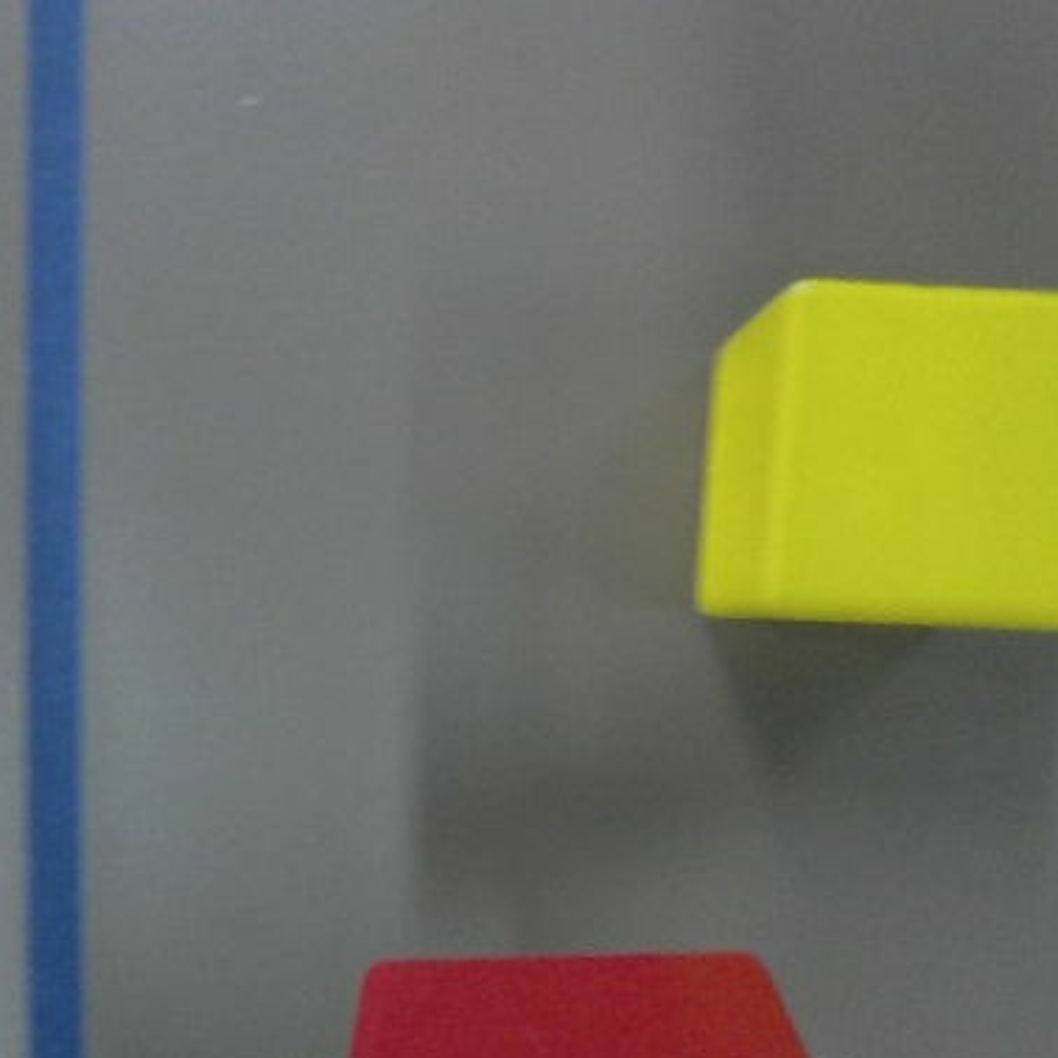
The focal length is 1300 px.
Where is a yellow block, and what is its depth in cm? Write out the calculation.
Pixel: (902, 432)
Endpoints: (896, 622), (915, 286)
Size in pixels = sqrt((915 - 896)^2 + (622 - 286)^2) = 337 px
True size ≈ 4.9 cm
Depth = focal length * true size / size in pixels = 1300 * 4.9 / 337 = 18.9 cm
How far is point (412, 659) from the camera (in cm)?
23.9
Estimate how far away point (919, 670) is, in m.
0.24
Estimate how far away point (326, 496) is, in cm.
23.7
